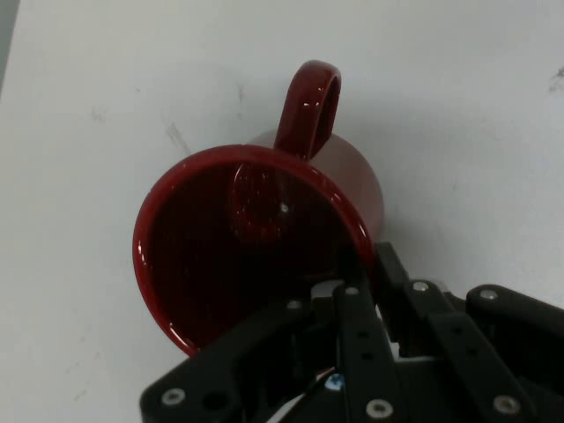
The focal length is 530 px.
- What's the range from the camera to the point at [4, 332]? Roughly is fine. Tell me briefly.
- It's roughly 365mm from the lens.
- Distance of the point at [486, 323] from the lens? Roughly is fine. Tell me briefly.
- About 143mm from the camera.
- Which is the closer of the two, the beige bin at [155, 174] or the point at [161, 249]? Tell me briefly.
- This photo doesn't show any beige bin.
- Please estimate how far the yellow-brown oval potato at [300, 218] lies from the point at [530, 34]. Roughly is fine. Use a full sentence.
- I'd need a view that shows the yellow-brown oval potato, and this one doesn't.
- Point to the dark red mug, then give the depth in millimetres.
- [256, 238], 259mm
